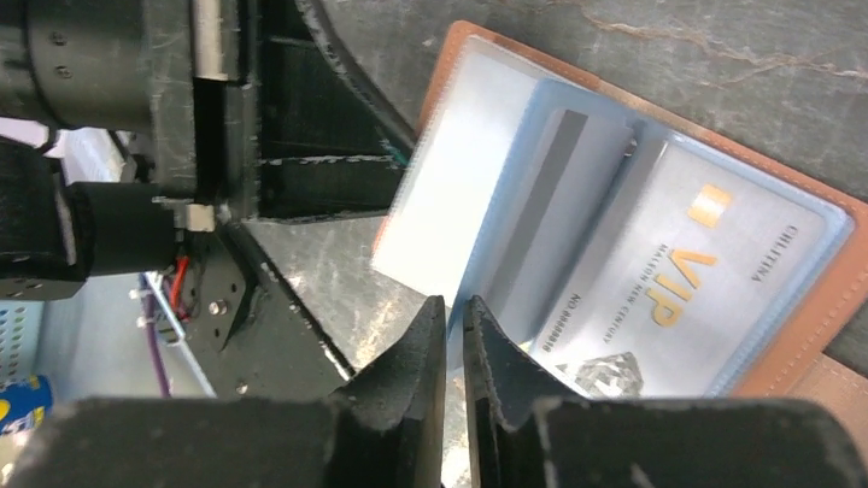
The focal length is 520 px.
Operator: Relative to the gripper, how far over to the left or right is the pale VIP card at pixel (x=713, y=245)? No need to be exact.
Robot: 76 mm right
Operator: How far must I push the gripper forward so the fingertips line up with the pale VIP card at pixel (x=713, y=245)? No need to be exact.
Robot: 15 mm
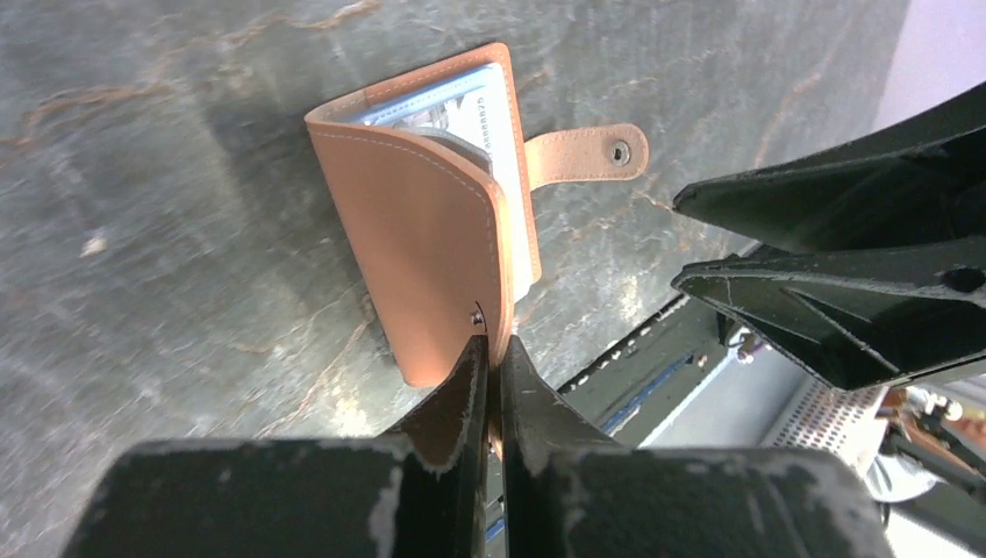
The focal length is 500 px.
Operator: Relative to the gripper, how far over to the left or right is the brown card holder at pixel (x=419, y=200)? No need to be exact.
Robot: 19 mm left
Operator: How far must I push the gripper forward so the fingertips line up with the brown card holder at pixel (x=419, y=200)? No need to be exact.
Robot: 18 mm
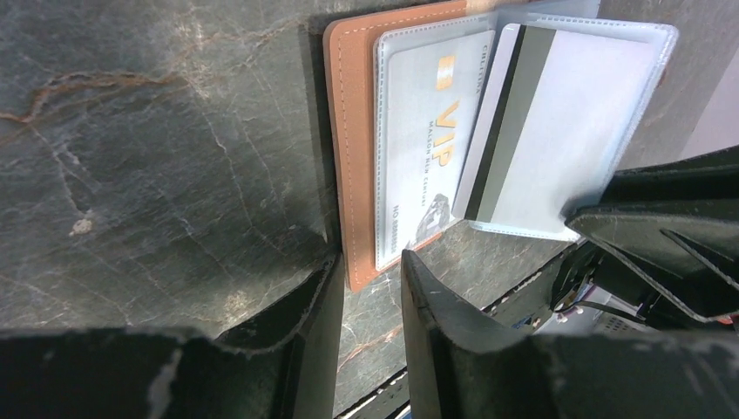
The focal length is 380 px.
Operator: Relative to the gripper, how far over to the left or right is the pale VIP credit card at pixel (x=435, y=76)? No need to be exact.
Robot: 23 mm right
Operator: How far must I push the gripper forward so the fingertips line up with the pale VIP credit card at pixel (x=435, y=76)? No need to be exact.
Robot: 37 mm
